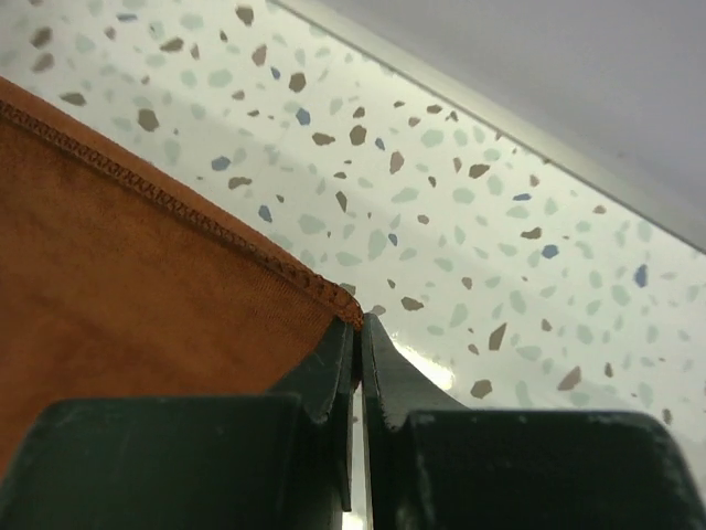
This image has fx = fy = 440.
Q1. Find the distance between pixel (330,91) and the camera. Roughly is fine. Answer in a sentence.
A1. The picture puts pixel (330,91) at a depth of 38 cm.

Q2. For this image, determine the depth of pixel (161,45). Roughly is fine. Answer in a sentence.
A2. The distance between the lens and pixel (161,45) is 37 cm.

Q3. Depth estimate for pixel (317,150), please. Roughly is fine. Answer in a sentence.
A3. The camera depth at pixel (317,150) is 37 cm.

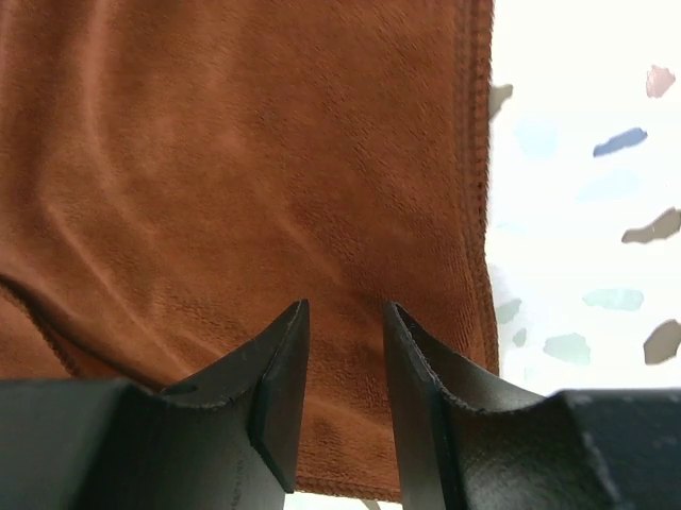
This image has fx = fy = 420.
Q4. Find the distance between pixel (228,224) and the camera. Roughly is fine. Answer in a sentence.
A4. The picture puts pixel (228,224) at a depth of 17 cm.

Q5. For this image, determine the depth of pixel (236,275). Roughly is fine. Answer in a sentence.
A5. The distance between the lens and pixel (236,275) is 18 cm.

Q6. Depth estimate for pixel (82,274), please. Roughly is fine. Answer in a sentence.
A6. The camera depth at pixel (82,274) is 20 cm.

